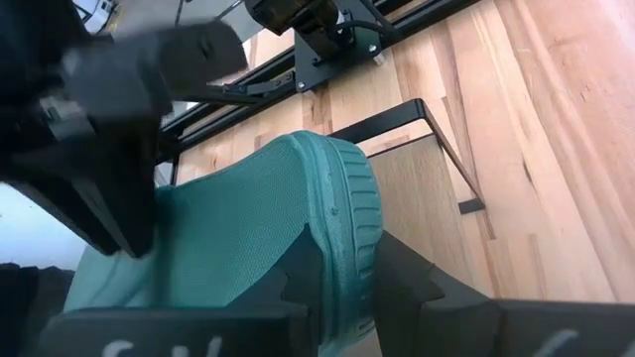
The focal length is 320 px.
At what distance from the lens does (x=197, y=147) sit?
545 mm

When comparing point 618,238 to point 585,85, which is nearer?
point 618,238

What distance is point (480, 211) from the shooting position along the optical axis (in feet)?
0.901

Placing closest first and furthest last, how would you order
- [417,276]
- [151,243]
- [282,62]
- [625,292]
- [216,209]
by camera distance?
[417,276] → [216,209] → [151,243] → [625,292] → [282,62]

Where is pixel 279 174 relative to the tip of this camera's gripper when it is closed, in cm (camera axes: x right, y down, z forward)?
(-2.3, -2.1, 0.8)

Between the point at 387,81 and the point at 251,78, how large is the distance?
0.716 ft

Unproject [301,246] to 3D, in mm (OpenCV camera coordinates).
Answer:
(-4, 18, 86)

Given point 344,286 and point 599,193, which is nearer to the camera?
point 344,286

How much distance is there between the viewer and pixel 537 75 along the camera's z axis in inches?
11.11

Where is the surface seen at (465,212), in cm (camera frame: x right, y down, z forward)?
(13.3, 2.8, 28.1)

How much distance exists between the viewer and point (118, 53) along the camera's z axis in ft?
0.318

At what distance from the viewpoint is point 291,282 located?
0.215 feet

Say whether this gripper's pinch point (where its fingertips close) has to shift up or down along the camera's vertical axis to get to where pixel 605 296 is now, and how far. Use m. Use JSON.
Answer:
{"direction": "down", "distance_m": 0.060}

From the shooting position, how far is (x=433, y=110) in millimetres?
327

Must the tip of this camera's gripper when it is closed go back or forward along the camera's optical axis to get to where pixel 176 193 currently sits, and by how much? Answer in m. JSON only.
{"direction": "forward", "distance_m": 0.060}

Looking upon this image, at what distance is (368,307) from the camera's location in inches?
3.52

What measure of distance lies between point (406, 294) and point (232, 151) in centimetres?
44.9

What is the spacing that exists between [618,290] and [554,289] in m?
0.035

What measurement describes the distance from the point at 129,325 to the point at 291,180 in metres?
0.080

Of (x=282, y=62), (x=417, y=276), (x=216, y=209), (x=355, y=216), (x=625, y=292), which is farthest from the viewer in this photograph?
(x=282, y=62)

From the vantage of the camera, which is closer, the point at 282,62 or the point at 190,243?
the point at 190,243

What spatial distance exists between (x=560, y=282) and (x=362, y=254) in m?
0.226

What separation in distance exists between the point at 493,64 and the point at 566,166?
0.118 m

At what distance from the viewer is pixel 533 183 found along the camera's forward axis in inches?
10.22

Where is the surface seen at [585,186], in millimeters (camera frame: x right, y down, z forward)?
(206, 5, 240)

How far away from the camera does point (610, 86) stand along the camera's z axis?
0.251 m

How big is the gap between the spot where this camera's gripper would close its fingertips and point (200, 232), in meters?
0.076
